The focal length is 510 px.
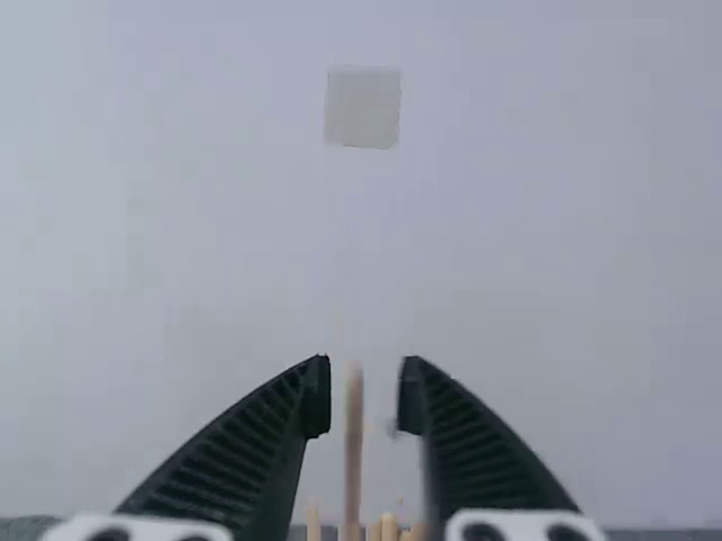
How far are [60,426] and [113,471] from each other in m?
0.063

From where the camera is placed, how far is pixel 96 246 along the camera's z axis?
16.87 inches

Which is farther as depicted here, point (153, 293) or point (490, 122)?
point (153, 293)

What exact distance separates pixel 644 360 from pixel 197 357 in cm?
38.3

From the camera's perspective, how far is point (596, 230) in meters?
0.408

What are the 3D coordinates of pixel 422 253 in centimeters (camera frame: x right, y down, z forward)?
(4.2, -1.5, 41.9)

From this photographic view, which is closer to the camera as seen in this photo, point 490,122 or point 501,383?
point 490,122

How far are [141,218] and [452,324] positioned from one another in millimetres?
273

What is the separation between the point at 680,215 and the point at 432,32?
0.240 metres

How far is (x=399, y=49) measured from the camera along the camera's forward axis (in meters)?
0.385

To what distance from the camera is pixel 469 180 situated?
1.327ft

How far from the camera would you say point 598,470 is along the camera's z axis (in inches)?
17.78

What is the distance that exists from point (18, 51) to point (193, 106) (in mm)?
141

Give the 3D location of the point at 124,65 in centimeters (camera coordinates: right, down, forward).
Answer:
(-19.0, -15.8, 39.2)

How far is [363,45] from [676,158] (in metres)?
0.255

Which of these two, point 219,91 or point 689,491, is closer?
point 219,91

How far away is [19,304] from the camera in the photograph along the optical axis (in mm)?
444

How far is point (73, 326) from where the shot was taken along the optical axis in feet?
1.467

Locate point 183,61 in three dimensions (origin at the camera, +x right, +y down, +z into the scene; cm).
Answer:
(-14.4, -16.1, 39.1)

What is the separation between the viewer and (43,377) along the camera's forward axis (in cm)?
45.8

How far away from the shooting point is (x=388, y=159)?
1.323 feet
